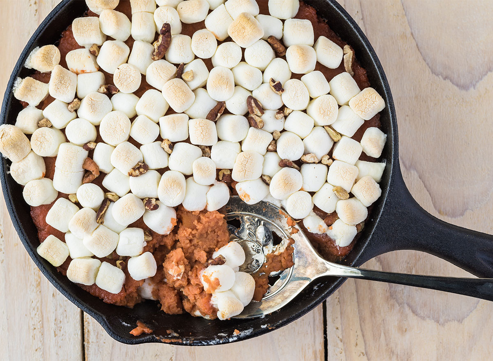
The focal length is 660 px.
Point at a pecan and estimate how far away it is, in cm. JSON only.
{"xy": [162, 42], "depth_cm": 33.0}
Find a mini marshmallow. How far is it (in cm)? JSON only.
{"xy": [62, 84], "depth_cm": 32.9}
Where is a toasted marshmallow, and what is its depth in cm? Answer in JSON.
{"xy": [219, 22], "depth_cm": 33.4}
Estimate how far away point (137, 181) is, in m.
0.330
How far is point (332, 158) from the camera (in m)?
0.342
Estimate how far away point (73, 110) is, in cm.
33.3
